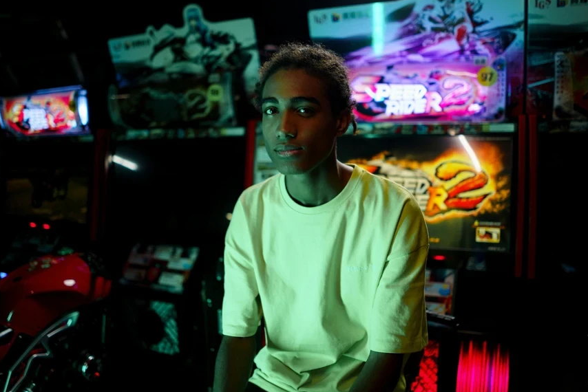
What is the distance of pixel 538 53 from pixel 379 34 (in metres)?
0.95

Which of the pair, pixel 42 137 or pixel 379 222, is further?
pixel 42 137

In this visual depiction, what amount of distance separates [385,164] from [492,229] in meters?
0.76

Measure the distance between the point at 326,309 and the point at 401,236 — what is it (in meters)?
0.35

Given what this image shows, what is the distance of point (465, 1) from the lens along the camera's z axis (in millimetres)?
2656

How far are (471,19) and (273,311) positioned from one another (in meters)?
2.21

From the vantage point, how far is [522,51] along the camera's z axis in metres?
2.66

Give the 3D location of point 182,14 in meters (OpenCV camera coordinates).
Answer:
(-0.96, -1.56, 3.70)

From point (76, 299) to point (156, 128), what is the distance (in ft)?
4.52

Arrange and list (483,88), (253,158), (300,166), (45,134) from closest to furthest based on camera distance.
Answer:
(300,166) < (483,88) < (253,158) < (45,134)

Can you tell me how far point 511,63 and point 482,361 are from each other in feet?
5.82

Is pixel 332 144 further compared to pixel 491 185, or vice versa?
pixel 491 185

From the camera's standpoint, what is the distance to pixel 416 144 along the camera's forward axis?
9.18ft

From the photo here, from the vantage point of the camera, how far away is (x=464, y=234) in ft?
8.63

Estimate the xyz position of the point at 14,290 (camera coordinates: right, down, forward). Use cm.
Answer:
(-171, 58, 263)

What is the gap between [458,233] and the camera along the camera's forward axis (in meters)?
2.64

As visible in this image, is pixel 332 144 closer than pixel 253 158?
Yes

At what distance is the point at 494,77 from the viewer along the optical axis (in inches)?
102

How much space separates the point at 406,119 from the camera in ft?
9.06

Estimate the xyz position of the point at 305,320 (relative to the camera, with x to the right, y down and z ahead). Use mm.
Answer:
(38, 422, 1458)

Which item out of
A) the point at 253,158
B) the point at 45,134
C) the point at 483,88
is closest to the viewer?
the point at 483,88

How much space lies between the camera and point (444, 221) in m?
2.67

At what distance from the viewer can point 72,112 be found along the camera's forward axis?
12.2 feet
